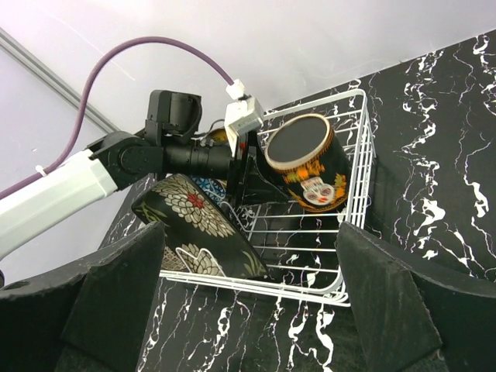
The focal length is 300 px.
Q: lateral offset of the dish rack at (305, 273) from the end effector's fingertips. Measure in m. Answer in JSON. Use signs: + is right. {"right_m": 0.084}
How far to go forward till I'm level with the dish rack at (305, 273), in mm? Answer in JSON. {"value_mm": 114}
